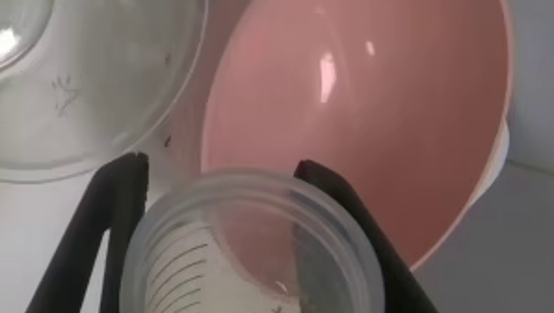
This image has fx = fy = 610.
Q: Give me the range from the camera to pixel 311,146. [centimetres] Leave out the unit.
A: 30.3
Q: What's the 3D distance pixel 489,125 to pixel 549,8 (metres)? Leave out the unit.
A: 0.088
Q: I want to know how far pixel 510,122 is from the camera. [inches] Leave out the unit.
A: 16.3
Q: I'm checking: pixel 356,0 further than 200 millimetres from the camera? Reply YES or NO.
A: YES
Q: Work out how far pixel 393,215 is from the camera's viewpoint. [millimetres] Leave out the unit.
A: 291
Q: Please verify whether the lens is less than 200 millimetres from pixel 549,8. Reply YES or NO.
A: NO
